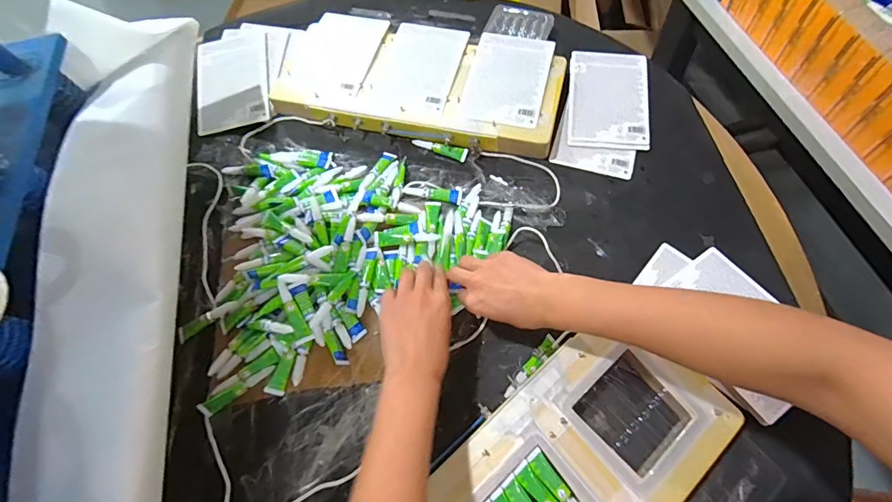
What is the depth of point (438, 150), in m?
0.619
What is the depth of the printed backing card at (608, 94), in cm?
65.2
